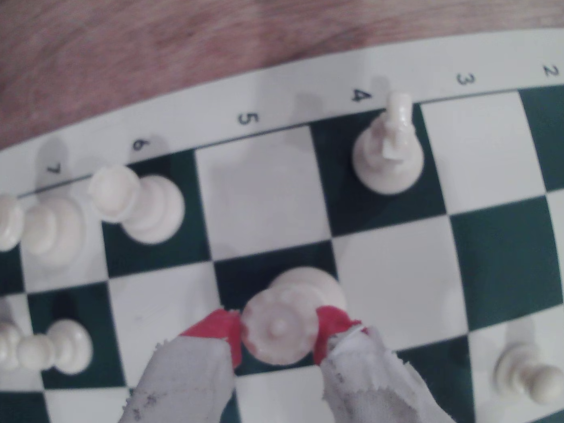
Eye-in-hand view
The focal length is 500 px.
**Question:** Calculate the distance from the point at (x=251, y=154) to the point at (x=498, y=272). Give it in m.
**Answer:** 0.088 metres

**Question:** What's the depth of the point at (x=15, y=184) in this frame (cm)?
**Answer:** 16.7 centimetres

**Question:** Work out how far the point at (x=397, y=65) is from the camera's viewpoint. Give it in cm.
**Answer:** 15.7 centimetres

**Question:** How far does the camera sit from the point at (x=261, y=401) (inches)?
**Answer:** 5.7 inches

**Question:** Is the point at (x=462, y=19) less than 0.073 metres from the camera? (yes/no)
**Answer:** no

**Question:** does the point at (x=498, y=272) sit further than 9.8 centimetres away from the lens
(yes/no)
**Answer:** yes

